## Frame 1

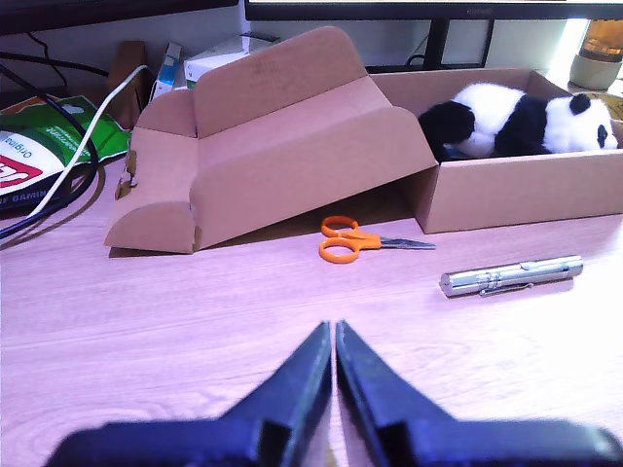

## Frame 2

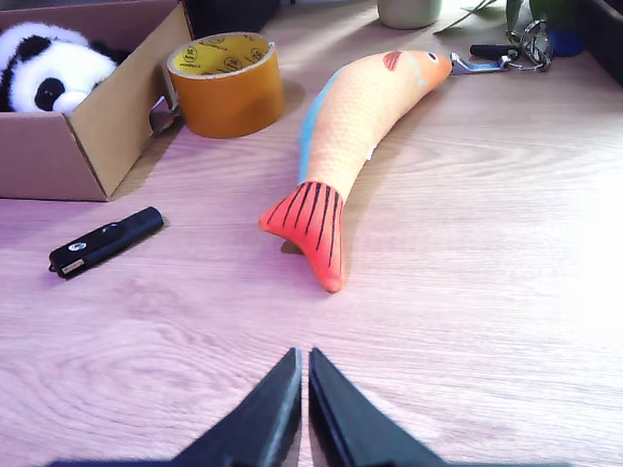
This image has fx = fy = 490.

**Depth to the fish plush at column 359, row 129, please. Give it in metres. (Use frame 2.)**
0.305 metres

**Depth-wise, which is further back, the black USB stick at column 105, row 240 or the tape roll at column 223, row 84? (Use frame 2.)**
the tape roll

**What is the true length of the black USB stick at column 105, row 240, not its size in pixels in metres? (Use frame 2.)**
0.074 metres

